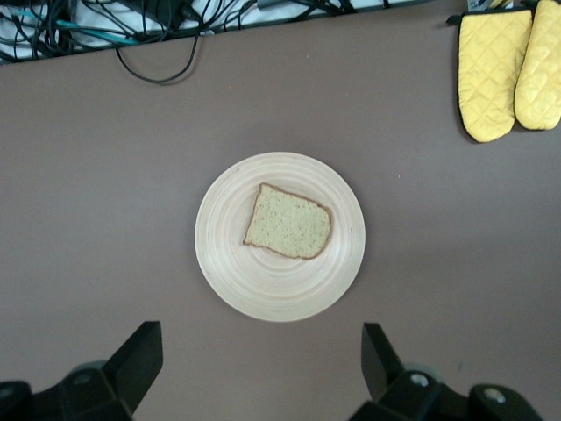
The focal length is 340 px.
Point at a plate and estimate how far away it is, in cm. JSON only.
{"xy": [272, 287], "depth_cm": 62.8}
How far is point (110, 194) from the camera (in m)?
0.64
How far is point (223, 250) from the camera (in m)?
0.62
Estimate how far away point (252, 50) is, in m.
0.63
